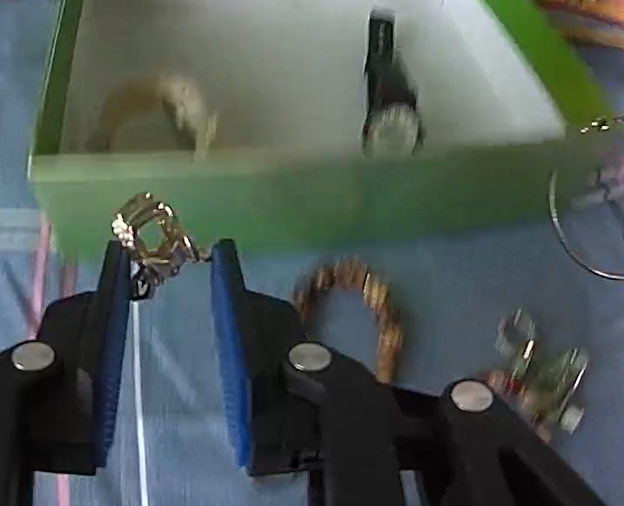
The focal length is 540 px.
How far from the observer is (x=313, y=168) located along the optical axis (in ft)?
0.647

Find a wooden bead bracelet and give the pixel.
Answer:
[359, 302]

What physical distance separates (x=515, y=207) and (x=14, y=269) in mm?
248

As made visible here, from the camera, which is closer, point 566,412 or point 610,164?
point 566,412

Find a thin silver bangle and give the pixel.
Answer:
(616, 197)

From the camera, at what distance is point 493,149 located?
0.213 metres

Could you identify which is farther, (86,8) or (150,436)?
(86,8)

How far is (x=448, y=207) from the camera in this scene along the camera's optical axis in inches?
9.71

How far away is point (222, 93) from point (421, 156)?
0.142 meters

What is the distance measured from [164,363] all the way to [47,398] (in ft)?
0.491

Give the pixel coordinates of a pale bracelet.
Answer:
(168, 111)

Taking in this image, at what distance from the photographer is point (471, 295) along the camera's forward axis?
0.855 ft

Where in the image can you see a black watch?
[389, 89]

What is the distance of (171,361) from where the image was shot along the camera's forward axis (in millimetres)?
219

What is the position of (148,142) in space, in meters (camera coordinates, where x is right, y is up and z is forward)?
(-0.079, 0.053, 0.247)

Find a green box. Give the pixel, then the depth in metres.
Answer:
(281,197), 0.210 metres

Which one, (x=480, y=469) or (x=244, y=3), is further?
(x=244, y=3)

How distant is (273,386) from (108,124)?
205 millimetres

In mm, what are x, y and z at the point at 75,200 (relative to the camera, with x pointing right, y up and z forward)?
(-89, 18, 187)

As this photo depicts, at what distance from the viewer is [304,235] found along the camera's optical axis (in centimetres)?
24.1

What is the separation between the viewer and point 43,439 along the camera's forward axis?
0.065 m

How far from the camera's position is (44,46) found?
0.296m
